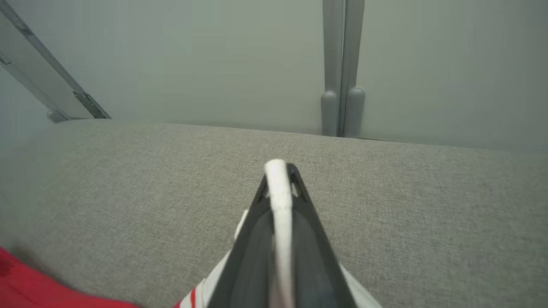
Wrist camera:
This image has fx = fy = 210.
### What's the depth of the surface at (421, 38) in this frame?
about 31.8cm

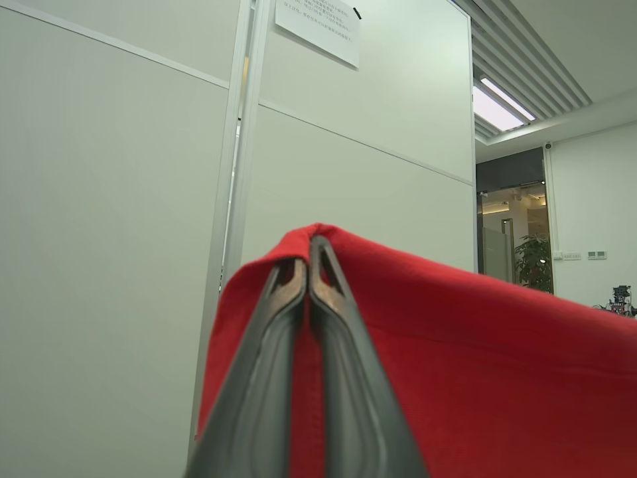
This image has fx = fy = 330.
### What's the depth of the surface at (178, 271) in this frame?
about 58.5cm

